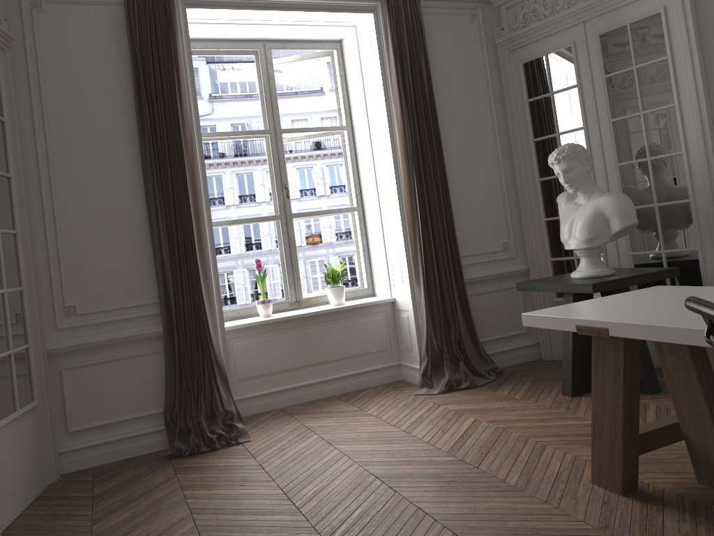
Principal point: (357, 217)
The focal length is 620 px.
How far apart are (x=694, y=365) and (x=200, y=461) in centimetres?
275

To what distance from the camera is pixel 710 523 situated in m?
2.24

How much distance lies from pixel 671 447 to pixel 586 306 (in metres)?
0.85

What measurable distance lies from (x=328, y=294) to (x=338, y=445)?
1607mm

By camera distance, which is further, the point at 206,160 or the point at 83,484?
the point at 206,160

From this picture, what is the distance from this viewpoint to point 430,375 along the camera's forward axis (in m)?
4.70

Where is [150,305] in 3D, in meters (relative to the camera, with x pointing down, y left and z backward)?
(0.59, 1.38, -4.14)

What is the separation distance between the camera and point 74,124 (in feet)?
13.3

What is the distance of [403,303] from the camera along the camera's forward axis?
16.5 ft

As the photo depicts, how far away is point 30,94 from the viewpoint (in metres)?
3.97

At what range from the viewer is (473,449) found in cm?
332

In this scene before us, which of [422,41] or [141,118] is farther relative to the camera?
[422,41]

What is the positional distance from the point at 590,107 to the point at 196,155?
117 inches

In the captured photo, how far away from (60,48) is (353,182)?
254 cm

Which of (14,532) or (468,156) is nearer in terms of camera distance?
(14,532)

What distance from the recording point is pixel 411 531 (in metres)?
2.48

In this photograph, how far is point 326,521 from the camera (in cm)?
267

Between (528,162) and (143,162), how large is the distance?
3.07m

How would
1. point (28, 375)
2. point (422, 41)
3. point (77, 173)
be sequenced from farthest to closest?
point (422, 41), point (77, 173), point (28, 375)

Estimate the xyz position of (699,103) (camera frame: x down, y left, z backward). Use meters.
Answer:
(-0.76, -2.28, -4.10)

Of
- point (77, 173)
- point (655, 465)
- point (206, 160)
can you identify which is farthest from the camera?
point (206, 160)

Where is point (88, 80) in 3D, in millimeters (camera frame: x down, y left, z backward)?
(-915, 1793, -4112)

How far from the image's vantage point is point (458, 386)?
15.1 ft
